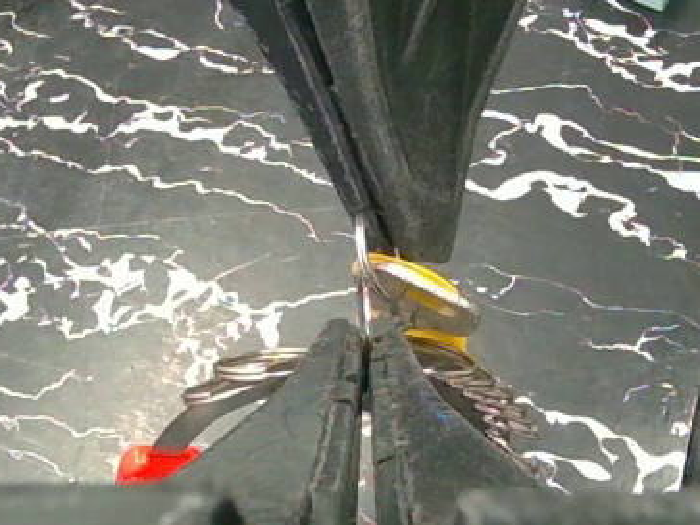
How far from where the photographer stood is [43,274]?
0.422 meters

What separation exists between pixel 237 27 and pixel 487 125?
0.567 feet

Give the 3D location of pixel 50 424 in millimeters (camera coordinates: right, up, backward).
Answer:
(-133, -72, -375)

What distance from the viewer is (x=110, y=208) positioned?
17.38 inches

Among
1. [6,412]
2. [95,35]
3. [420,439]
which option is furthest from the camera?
[95,35]

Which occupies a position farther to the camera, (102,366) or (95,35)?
(95,35)

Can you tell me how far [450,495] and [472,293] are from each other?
323 millimetres

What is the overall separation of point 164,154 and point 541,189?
0.671 ft

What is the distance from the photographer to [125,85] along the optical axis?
0.493 metres

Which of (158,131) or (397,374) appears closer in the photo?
(397,374)

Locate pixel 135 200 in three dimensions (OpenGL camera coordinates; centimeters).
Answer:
(-11.3, 3.3, -44.2)

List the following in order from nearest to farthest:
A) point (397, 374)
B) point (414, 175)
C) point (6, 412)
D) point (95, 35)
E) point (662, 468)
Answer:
point (397, 374) < point (414, 175) < point (662, 468) < point (6, 412) < point (95, 35)

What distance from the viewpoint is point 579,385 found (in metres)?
0.361

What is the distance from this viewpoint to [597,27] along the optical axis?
1.590 feet

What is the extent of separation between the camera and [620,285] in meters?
0.387

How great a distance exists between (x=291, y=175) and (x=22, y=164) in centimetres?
15.3

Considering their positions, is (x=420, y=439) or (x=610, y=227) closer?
(x=420, y=439)

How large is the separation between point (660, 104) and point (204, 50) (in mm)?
267

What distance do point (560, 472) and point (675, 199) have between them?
157 millimetres

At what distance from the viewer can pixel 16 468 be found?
365 millimetres

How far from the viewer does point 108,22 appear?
52.7 cm

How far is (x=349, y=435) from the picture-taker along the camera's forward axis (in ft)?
0.311

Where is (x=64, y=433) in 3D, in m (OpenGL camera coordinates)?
(-0.125, -0.075, -0.371)
